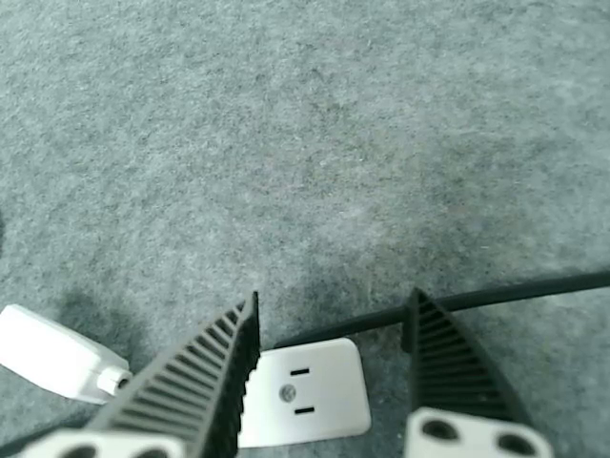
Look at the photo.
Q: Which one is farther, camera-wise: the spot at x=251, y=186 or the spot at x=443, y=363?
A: the spot at x=251, y=186
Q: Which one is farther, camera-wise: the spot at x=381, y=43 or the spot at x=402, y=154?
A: the spot at x=381, y=43
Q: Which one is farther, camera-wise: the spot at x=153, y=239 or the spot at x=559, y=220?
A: the spot at x=153, y=239
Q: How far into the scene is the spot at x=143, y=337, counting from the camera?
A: 7.4 inches
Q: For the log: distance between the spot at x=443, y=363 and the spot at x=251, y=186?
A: 5.3 inches
